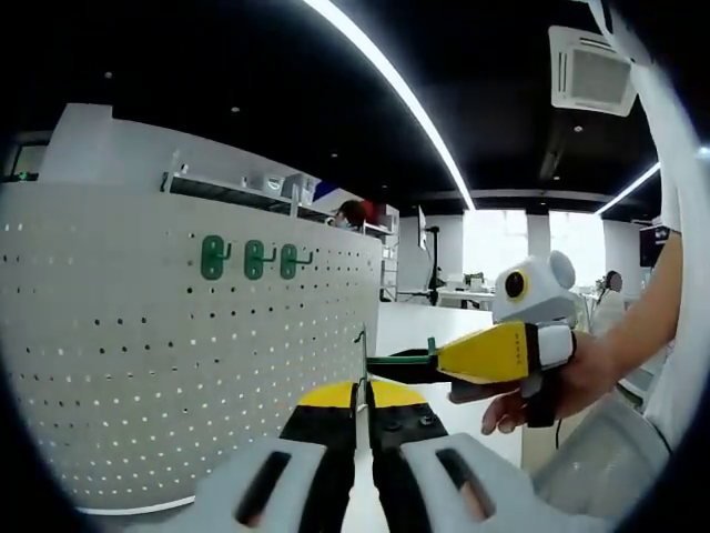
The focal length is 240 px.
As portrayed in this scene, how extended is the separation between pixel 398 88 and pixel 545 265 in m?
2.148

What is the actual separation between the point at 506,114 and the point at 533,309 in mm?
3163

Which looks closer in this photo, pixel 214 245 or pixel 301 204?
pixel 214 245

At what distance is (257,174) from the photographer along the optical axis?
9.095ft

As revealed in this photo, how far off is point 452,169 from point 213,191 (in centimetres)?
326.8

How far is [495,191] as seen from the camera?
425.7cm

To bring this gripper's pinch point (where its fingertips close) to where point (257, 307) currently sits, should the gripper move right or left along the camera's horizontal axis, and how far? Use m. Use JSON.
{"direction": "left", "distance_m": 0.114}

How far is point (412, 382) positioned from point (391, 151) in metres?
3.697

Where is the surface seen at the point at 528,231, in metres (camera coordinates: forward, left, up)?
(4.481, -4.068, 0.955)

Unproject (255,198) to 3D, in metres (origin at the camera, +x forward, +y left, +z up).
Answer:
(2.458, 1.192, 0.851)

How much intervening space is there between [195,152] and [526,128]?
4.167 meters

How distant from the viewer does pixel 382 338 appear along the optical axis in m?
1.028

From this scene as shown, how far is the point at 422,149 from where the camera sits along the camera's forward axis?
318.5 cm

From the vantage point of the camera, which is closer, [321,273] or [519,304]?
[519,304]

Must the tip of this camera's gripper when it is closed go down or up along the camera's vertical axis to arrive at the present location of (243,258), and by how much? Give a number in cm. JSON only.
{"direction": "up", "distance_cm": 6.5}

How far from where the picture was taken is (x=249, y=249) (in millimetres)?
240

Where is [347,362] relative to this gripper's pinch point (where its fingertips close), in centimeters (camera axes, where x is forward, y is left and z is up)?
(28.4, 1.7, -11.6)

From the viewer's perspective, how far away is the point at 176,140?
5.707 feet

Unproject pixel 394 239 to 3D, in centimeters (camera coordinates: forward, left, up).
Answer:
(492.4, -76.6, 68.3)

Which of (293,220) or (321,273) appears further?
(321,273)

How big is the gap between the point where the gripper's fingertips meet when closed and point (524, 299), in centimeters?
14.8

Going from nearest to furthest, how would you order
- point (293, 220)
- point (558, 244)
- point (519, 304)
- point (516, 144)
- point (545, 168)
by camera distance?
point (519, 304)
point (293, 220)
point (516, 144)
point (545, 168)
point (558, 244)

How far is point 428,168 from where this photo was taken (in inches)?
148.36

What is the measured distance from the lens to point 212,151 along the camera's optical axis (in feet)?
7.082

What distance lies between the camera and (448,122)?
2.457 meters

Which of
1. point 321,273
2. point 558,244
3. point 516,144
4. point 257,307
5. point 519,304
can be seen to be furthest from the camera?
point 558,244

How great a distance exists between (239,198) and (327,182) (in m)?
2.013
